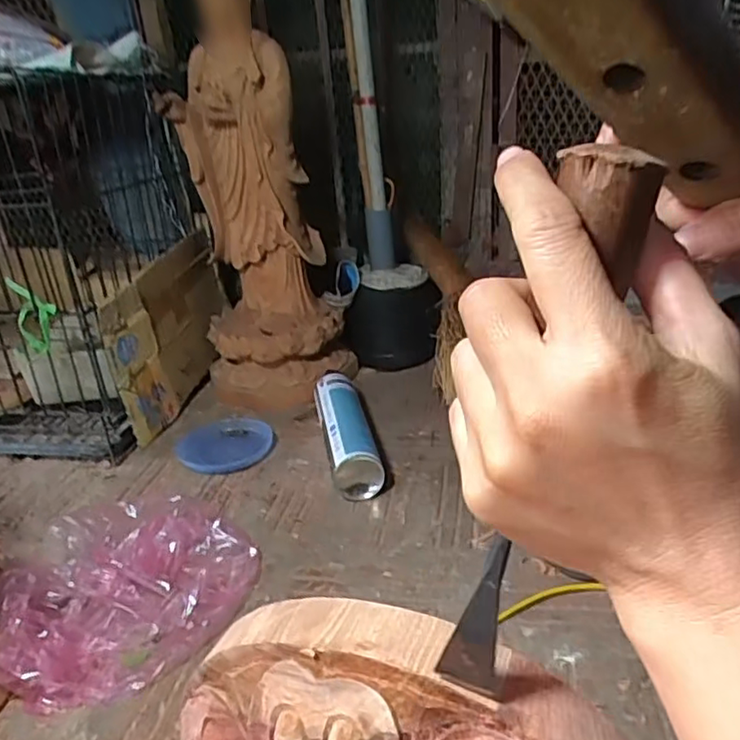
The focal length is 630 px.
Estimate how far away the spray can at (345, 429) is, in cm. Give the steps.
Edge pixels: (333, 372), (365, 500)
Actual span ~ 18.9 cm
Span in pixels = sqrt((365 - 333)**2 + (500 - 372)**2) = 132 px
Depth = focal length * actual span / span in pixels = 630 * 18.9 / 132 = 90.2 cm
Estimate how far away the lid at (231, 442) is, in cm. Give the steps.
Edge pixels: (177, 458), (274, 434)
Actual span ~ 14.7 cm
Span in pixels = sqrt((274 - 177)**2 + (458 - 434)**2) = 100 px
Depth = focal length * actual span / span in pixels = 630 * 14.7 / 100 = 92.6 cm
